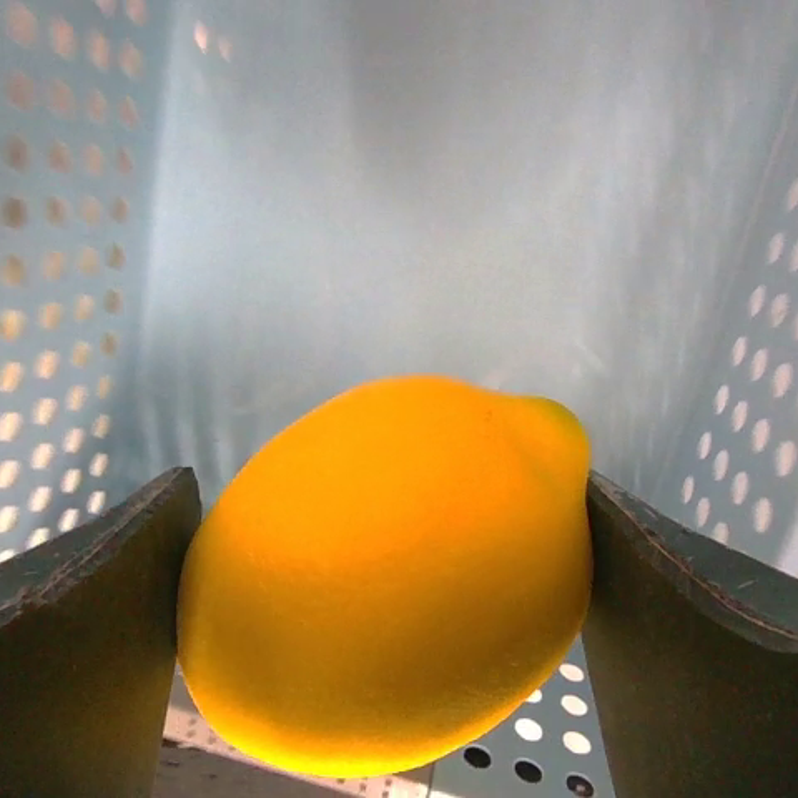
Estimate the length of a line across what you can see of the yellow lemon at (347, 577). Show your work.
True size: about 7.0 cm
Opposite edges: (182, 577), (591, 577)
Size in the image = 591 - 182 = 409 px
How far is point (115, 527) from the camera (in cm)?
10.8
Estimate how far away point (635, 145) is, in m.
0.213
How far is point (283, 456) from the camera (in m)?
0.123
